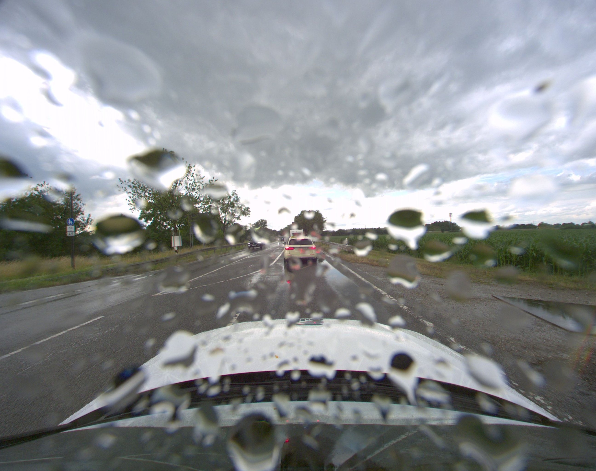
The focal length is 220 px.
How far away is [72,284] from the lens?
30.1ft

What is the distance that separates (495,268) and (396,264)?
4870 mm

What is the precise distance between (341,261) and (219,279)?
679 cm

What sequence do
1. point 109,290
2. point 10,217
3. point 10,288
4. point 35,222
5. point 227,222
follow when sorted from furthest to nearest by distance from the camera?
1. point 227,222
2. point 35,222
3. point 10,217
4. point 10,288
5. point 109,290

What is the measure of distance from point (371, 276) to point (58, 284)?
12.4m

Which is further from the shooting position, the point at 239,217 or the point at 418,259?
the point at 239,217

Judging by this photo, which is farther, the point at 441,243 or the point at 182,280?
the point at 441,243

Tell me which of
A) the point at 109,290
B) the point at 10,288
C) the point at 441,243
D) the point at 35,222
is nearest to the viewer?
the point at 109,290

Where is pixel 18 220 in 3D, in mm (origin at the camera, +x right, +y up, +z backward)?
(-31899, 1465, -25027)

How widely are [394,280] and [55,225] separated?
41.0m

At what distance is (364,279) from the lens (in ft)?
24.3

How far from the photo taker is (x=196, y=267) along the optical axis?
478 inches

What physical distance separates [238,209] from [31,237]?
2694 cm

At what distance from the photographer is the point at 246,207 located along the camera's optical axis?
41.2 m

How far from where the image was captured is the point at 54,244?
89.9 feet

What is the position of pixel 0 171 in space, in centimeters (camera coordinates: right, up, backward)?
(-3317, 677, -2449)

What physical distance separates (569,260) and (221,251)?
1036 inches

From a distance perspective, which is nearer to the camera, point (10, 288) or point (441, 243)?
point (10, 288)

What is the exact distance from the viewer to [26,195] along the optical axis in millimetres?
28081

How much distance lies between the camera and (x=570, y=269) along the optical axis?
30.7ft

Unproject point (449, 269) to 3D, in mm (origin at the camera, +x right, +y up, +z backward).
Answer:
(7309, -1709, -11058)

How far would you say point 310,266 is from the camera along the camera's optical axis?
1094 cm

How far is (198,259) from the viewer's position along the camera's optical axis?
17.1 m
